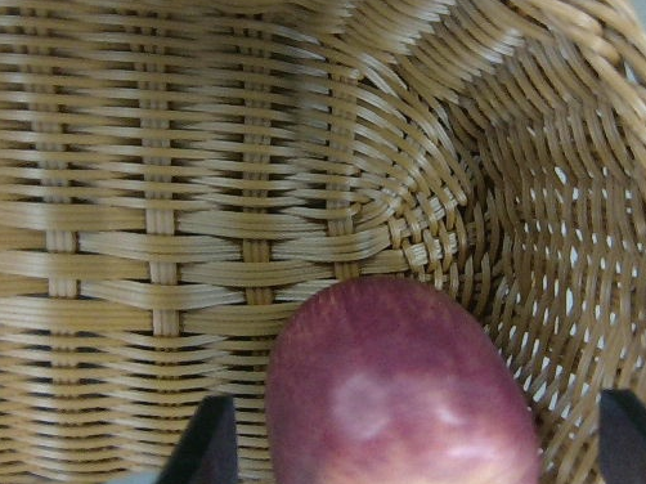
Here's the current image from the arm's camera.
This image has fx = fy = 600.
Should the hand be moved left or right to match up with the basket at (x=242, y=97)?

Pretty sure it's left.

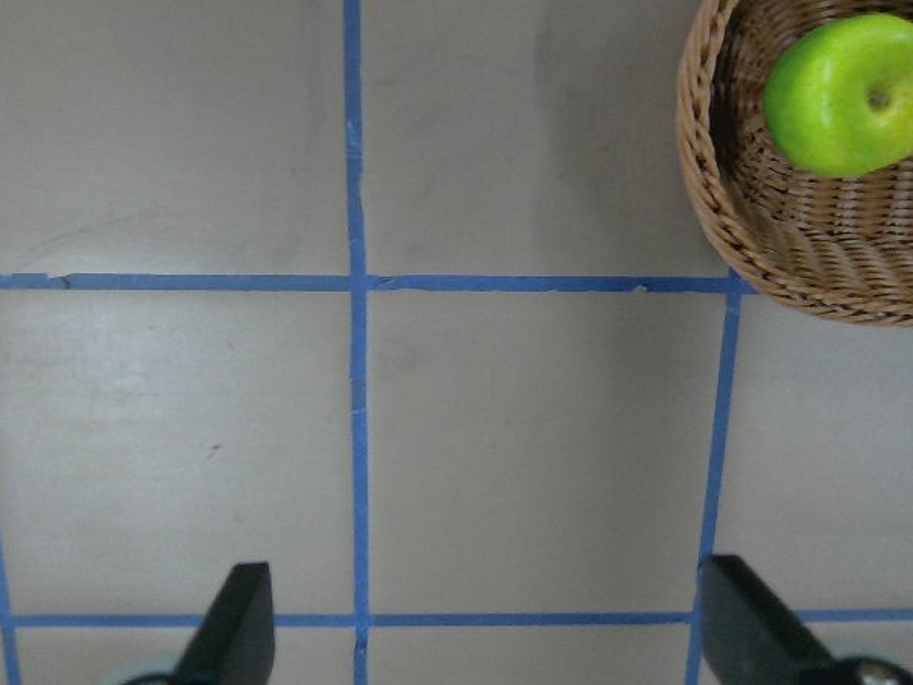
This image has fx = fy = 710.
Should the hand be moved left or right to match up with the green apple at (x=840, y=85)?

Pretty sure it's right.

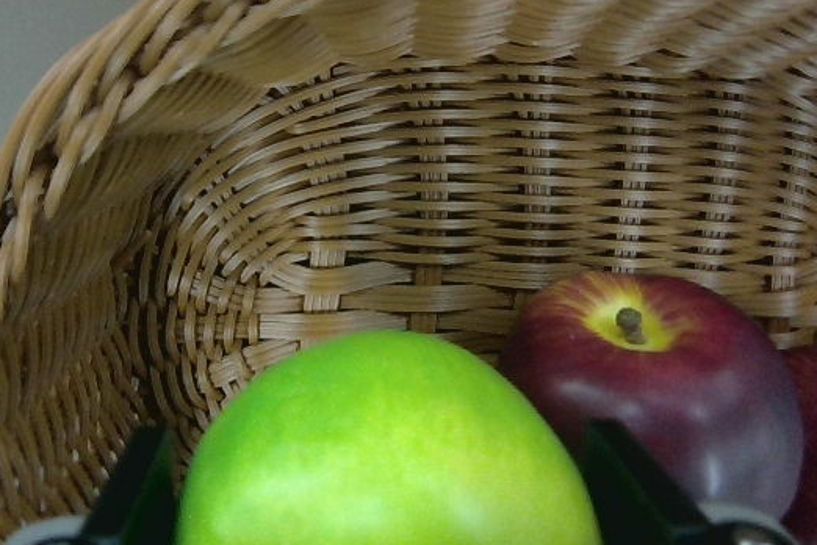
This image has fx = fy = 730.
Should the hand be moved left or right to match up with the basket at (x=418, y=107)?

Pretty sure it's right.

